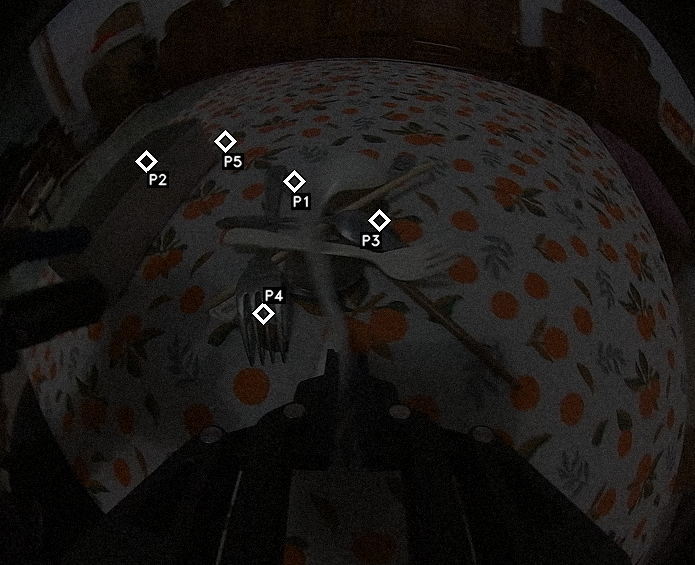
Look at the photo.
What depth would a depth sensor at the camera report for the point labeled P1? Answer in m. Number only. 0.207
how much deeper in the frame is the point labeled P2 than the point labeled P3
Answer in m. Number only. 0.081
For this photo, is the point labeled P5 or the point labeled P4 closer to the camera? point labeled P4
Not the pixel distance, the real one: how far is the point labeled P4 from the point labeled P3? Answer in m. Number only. 0.089
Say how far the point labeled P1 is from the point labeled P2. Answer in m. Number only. 0.234
